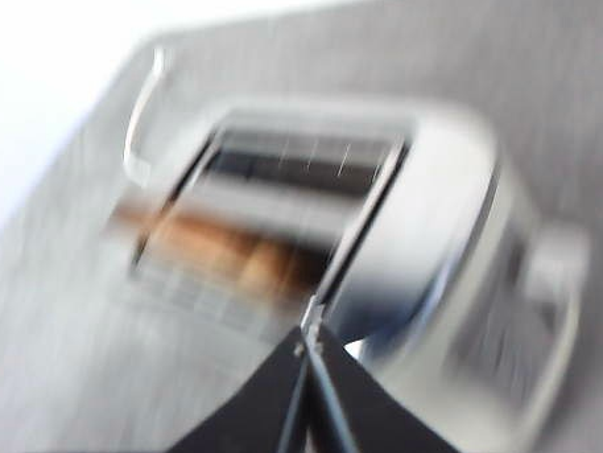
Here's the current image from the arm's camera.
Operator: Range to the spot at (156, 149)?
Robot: about 0.822 m
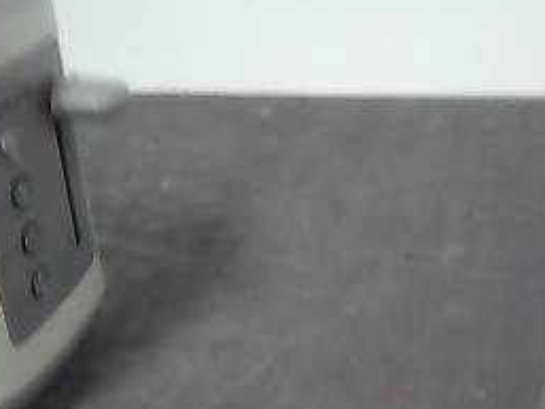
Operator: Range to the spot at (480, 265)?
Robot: about 0.523 m
